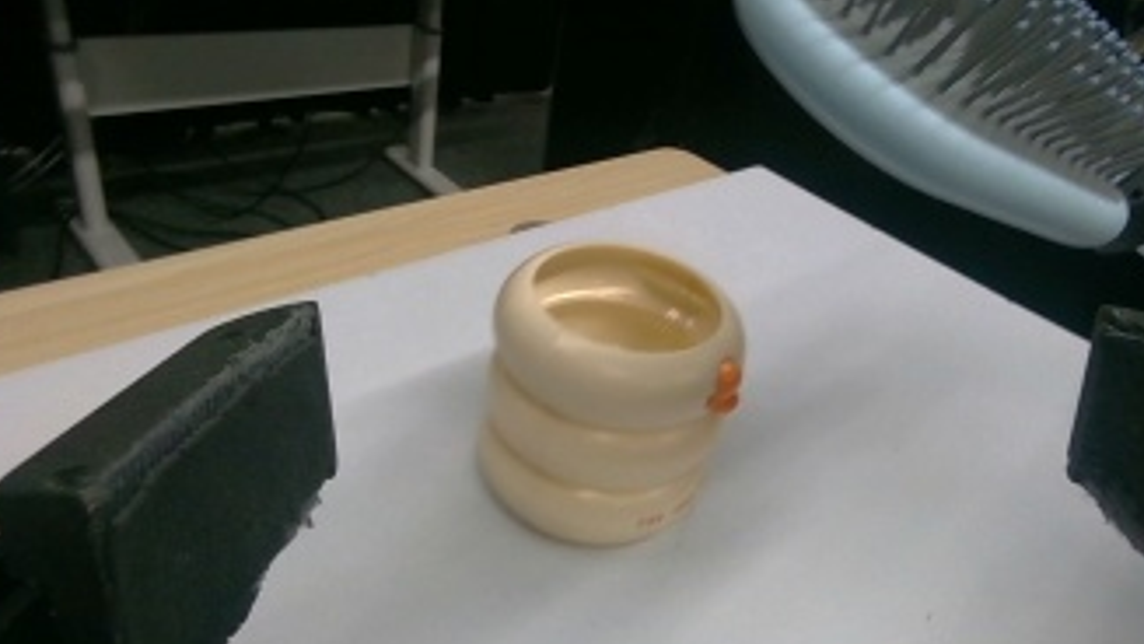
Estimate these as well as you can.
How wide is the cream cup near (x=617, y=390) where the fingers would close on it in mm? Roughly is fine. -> Approx. 95 mm
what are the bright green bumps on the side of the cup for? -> the bumps on the cup are orange, not green, and they look like a small decoration.
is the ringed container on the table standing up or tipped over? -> it's standing upright with its open top facing up.
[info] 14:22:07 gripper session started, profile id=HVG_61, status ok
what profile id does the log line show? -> HVG_61
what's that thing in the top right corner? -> a light blue hairbrush
